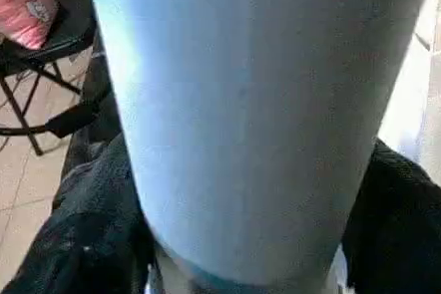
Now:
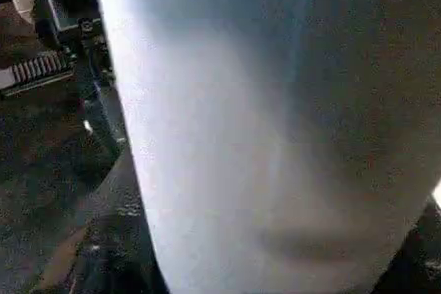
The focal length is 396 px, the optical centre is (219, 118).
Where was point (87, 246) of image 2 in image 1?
on the gripper
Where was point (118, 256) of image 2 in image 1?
on the gripper
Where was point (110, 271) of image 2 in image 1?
on the gripper
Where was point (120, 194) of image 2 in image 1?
on the gripper
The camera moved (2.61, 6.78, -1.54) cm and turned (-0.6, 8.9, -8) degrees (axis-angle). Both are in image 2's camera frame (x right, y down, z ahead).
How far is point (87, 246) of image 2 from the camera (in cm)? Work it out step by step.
Match in image 1: it moves with the camera, so can't triangulate
Depth ≈ 7.0 cm
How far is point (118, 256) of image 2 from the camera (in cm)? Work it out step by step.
Match in image 1: it moves with the camera, so can't triangulate
Depth ≈ 7.0 cm
